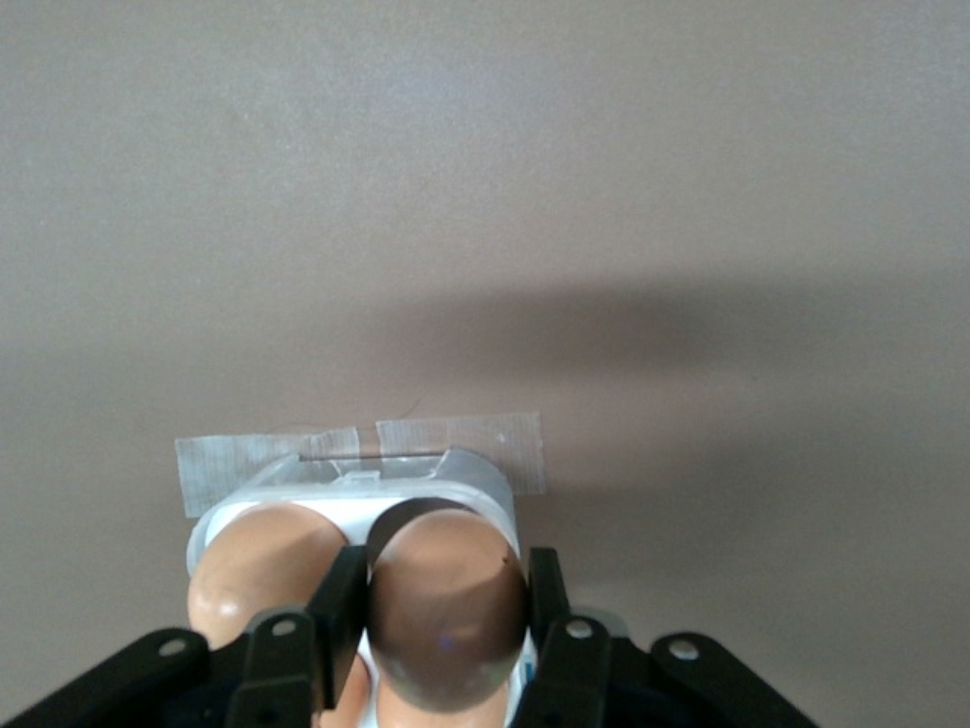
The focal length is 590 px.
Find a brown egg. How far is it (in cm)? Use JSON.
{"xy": [446, 618], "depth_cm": 13.1}
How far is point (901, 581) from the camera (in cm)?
21.1
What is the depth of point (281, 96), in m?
0.184
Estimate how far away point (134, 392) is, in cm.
20.8
